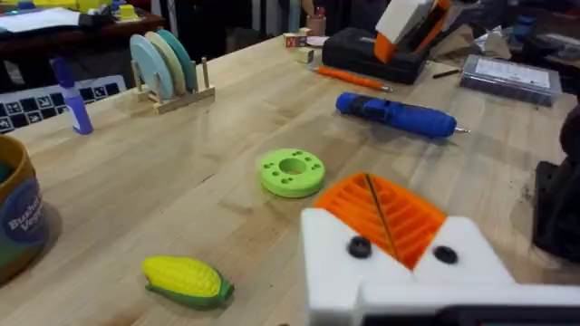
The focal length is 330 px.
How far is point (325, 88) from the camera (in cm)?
71.5
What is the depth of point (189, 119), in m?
0.577
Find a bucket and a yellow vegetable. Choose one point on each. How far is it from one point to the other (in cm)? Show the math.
Bucket: pixel (14, 217), depth ≈ 28.8 cm
Yellow vegetable: pixel (186, 278), depth ≈ 29.4 cm
Gap across the image ≈ 15.8 cm
Depth gap = 29.4 - 28.8 = 0.6 cm
Total distance = √(gap across the image² + depth gap²) = √(15.8² + 0.6²) = 15.8 cm
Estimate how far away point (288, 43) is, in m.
0.927
